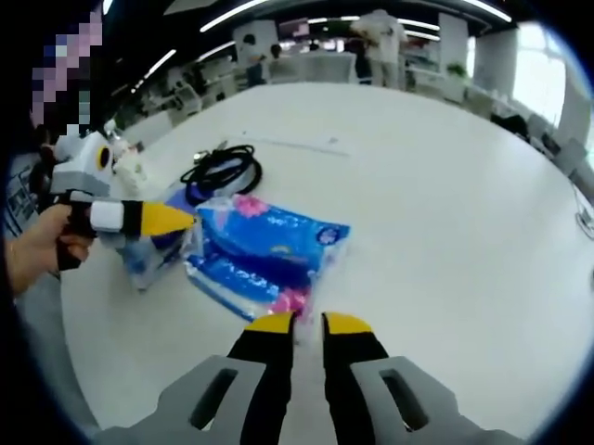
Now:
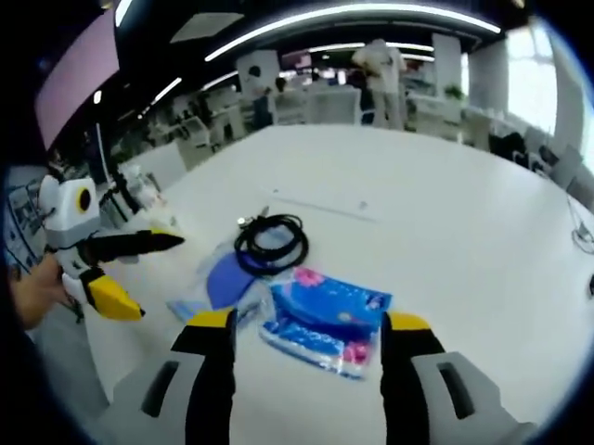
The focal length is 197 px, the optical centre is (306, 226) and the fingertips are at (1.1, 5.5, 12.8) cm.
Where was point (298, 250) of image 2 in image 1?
[249, 179]
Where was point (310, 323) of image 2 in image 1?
[234, 254]
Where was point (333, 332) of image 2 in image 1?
[262, 269]
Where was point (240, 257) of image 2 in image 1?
[188, 190]
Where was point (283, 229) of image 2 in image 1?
[237, 161]
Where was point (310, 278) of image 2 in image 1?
[252, 207]
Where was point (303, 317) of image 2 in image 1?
[226, 247]
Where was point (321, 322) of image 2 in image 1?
[247, 253]
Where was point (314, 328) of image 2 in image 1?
[240, 263]
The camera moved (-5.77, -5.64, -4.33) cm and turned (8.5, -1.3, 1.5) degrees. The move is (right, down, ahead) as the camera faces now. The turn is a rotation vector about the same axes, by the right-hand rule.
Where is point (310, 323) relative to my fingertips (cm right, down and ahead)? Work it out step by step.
Same point in image 1: (234, 254)
Lens distortion: small
With the camera's turn undone = (234, 254) rotated by (-8.5, 1.3, -1.5) degrees = (238, 286)
Disparity in x = 238 - 310 = -72 px
Pixels from centre = 238 - 306 = -68 px
Depth = (focal length × move right - pixels from centre × move ahead) / disparity = (197 × (-5.77) - (-68) × (-4.33)) / (-72) = (-1136.69 - 294.44) / (-72) = -1431.13 / (-72) = 19.9 cm
Right of the camera ≈ 0.4 cm
Down from the camera ≈ 10.8 cm
From the fingertips = (right, down, depth) - fingertips = (0.4, 10.8, 19.9) - (1.1, 5.5, 12.8) = (-0.7, 5.3, 7.1) cm
Would closing now pinch that exact spot? no
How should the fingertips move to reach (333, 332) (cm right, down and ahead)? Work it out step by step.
Same point in image 1: (262, 269)
Lens distortion: large, but it has little effect on this depth
With the camera's turn undone = (262, 269) rotated by (-8.5, 1.3, -1.5) degrees = (266, 302)
Disparity in x = 266 - 333 = -67 px
Pixels from centre = 266 - 306 = -40 px
Depth = (focal length × move right - pixels from centre × move ahead) / disparity = (197 × (-5.77) - (-40) × (-4.33)) / (-67) = (-1136.69 - 173.2) / (-67) = -1309.89 / (-67) = 19.6 cm
Right of the camera ≈ 3.0 cm
Down from the camera ≈ 11.9 cm
From the fingertips = (right, down, depth) - fingertips = (3.0, 11.9, 19.6) - (1.1, 5.5, 12.8) = (1.9, 6.4, 6.8) cm
Would closing now pinch that exact spot? no
